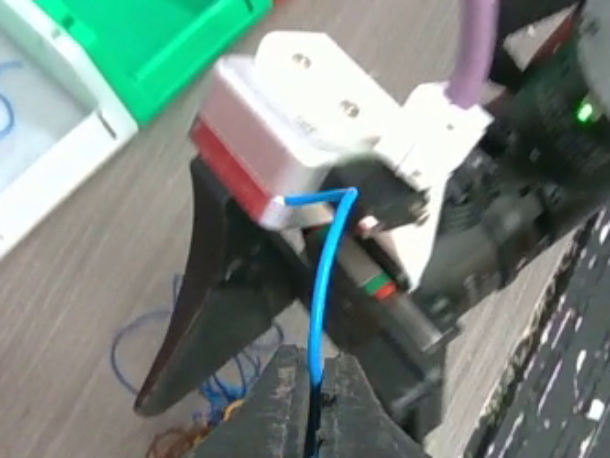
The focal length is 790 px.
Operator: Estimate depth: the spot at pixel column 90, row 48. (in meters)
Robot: about 0.452 meters
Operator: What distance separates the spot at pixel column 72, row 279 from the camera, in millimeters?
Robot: about 497 millimeters
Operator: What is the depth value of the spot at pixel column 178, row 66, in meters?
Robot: about 0.497 meters
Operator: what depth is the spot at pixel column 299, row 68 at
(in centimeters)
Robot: about 19.7 centimeters
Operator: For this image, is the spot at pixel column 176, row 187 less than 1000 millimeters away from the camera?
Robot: yes
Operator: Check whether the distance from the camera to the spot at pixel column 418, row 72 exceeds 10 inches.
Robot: yes
